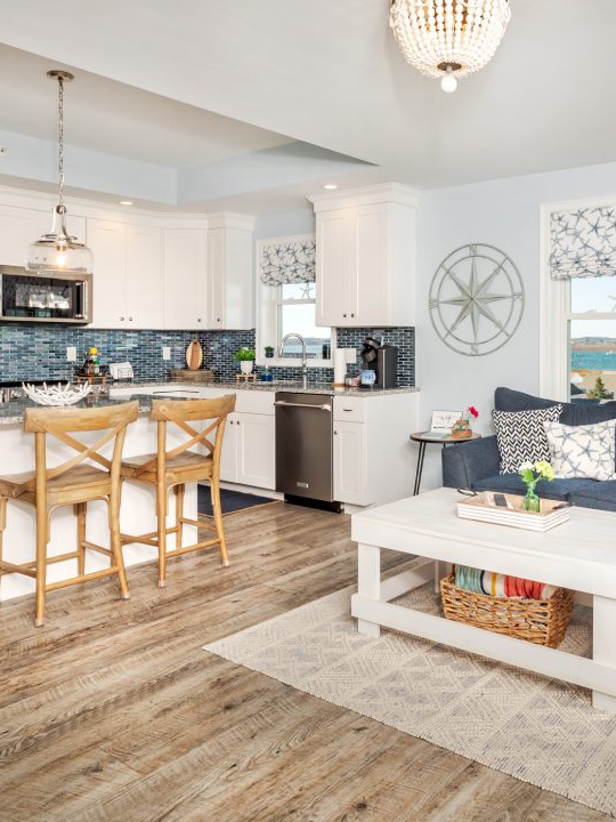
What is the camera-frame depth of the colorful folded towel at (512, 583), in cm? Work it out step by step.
Edges: (453, 575), (552, 596)
Real size parallel to the image plane ≈ 39.0 cm
Apparent size = √((552 − 453)² + (596 − 575)²) = 101 px
Focal length ≈ 740 px
Depth = focal length × real size / apparent size = 740 × 39.0 / 101 = 285.7 cm
